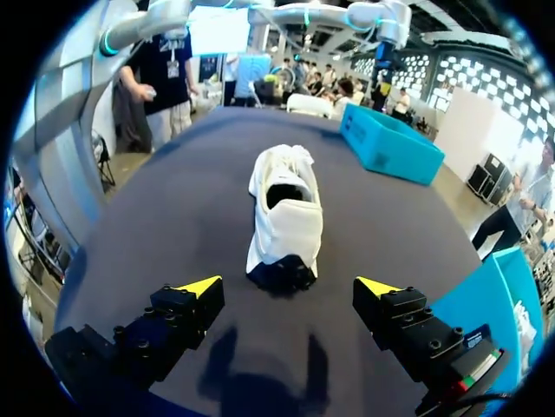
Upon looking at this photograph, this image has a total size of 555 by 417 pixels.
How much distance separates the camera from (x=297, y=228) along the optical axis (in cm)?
15.9

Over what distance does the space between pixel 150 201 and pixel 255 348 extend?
32.2cm

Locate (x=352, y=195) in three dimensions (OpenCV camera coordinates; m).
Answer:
(0.139, -0.039, 0.387)

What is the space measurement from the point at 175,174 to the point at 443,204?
0.795 m

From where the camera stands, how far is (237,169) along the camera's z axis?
39.8 centimetres

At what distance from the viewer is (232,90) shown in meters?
2.615

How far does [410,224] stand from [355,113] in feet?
1.504

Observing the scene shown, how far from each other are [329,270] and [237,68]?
11.111 feet

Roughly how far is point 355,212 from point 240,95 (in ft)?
10.450

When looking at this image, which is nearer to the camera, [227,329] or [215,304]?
[215,304]

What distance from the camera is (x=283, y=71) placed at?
2.436 m

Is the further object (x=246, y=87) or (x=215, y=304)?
(x=246, y=87)

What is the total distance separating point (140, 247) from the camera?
0.214m

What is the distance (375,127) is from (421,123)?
685.0cm

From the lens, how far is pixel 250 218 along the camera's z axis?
296 millimetres

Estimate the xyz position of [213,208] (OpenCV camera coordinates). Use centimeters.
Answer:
(-13.2, -0.8, 29.9)

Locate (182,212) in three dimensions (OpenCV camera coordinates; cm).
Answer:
(-18.7, -0.2, 28.1)

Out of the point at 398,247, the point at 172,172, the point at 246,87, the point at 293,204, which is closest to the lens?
the point at 293,204

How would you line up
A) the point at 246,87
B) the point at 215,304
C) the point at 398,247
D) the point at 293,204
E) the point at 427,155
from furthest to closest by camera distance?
1. the point at 246,87
2. the point at 427,155
3. the point at 398,247
4. the point at 293,204
5. the point at 215,304

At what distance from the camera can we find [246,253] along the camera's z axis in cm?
24.8

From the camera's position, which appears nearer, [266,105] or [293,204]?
[293,204]

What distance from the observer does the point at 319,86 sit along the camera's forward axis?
343.2cm

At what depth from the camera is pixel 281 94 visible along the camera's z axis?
2371 millimetres
